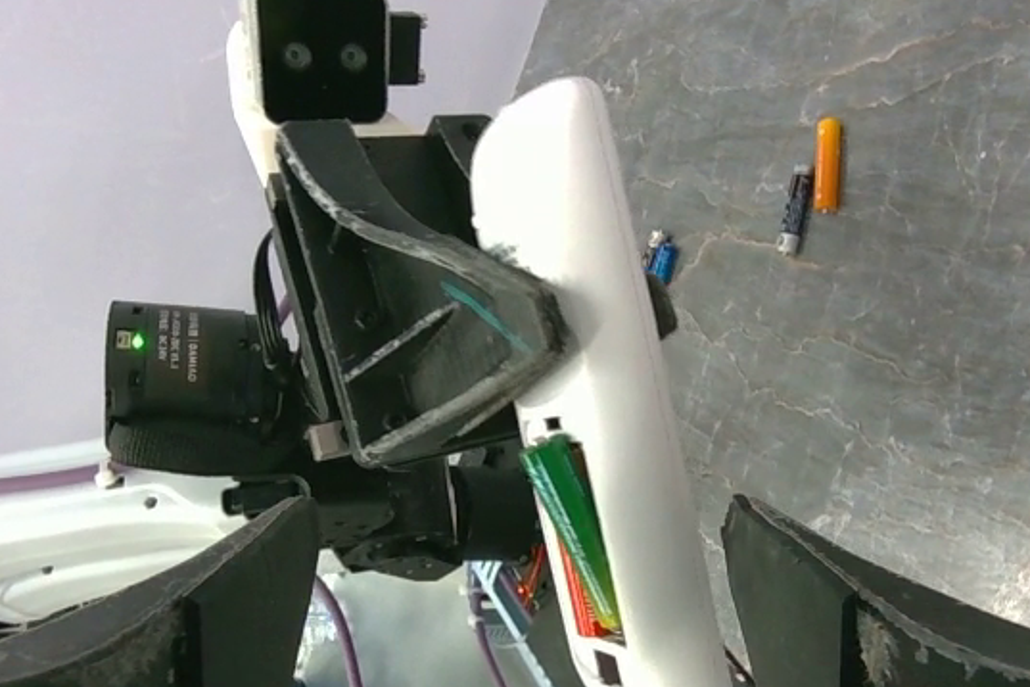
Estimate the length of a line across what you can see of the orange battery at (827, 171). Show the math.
Actual size ≈ 4.4 cm
Edge pixels: (825, 212), (830, 118)
Size in pixels = √((830 - 825)² + (212 - 118)²) = 94 px
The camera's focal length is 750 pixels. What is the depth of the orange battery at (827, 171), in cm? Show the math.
Distance from the camera = focal length × actual size / size in pixels = 750 × 4.4 / 94 = 35.1 cm
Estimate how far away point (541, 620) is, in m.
0.499
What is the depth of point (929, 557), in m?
0.298
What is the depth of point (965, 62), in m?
0.305
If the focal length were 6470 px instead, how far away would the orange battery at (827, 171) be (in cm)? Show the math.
Distance from the camera = focal length × actual size / size in pixels = 6470 × 4.4 / 94 = 302.9 cm
